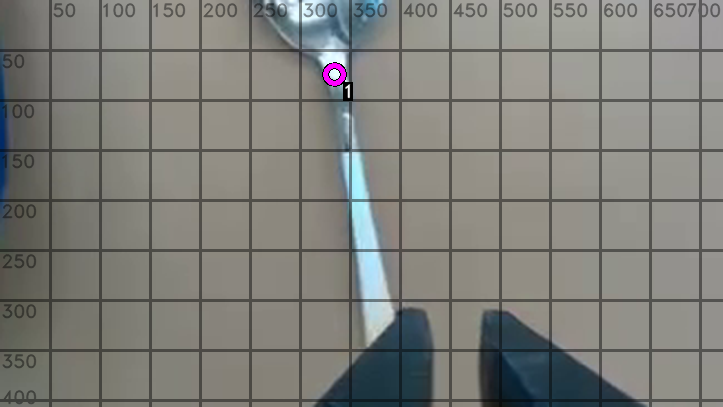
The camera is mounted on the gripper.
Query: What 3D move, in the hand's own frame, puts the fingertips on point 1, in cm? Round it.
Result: left by 3 cm, up by 3 cm, forward by 9 cm
